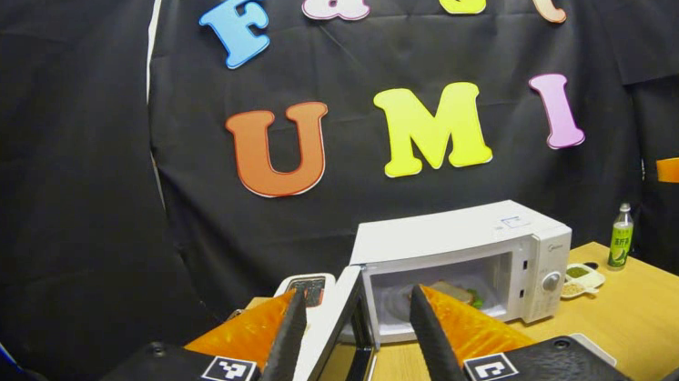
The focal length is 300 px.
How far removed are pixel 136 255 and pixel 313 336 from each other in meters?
0.682

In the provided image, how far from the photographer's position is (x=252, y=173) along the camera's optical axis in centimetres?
80.8

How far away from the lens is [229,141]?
80.5 centimetres

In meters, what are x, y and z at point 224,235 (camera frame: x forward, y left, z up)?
(0.816, 0.345, -0.159)

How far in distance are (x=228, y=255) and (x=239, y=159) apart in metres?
0.333

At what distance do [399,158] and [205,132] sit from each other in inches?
23.03

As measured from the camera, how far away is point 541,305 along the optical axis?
1.338 ft

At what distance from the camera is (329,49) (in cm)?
78.2

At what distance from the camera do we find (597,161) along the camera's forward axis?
713mm

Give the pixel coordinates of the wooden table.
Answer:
(658, 316)

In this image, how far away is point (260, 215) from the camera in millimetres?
815

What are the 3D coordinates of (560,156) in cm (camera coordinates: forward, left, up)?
(75.5, -72.8, 11.1)

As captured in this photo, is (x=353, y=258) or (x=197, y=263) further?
(x=197, y=263)

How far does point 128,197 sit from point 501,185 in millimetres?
1103

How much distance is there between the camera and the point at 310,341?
0.271 meters

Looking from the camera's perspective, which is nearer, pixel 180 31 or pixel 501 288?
pixel 501 288

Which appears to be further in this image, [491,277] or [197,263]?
[197,263]

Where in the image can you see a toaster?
(306,285)

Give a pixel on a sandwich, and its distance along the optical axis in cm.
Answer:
(464, 293), 52.0 cm

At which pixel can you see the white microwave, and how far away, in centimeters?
(461, 245), 43.4 centimeters

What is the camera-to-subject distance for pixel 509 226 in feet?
1.492
